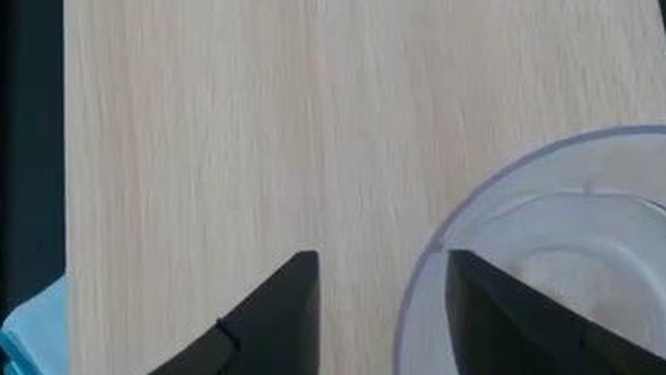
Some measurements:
What is the depth value of the blue scrap at (37, 344)?
A: 667 mm
B: 1395 mm
C: 319 mm
D: 2918 mm
Answer: C
Quick one: depth of the cup at (612, 282)?
A: 82 mm
B: 43 mm
C: 156 mm
Answer: C
Looking at this photo, what's the depth of point (73, 18)?
A: 53 mm
B: 200 mm
C: 102 mm
Answer: B
How far off is point (663, 80) from whoever took this picture?
A: 161 mm
B: 226 mm
Answer: A
Is it the case that point (416, 267) lies farther from the camera than point (20, 280)?
A: No
B: Yes
Answer: A
Depth of point (23, 25) from the viewer?
A: 384 mm
B: 252 mm
C: 585 mm
D: 891 mm
Answer: A
Guess how far point (366, 299) is from the lens.
A: 165 mm
B: 95 mm
Answer: A
Find the distance between point (537, 69) and the camera.
A: 269 mm
B: 106 mm
C: 169 mm
Answer: C
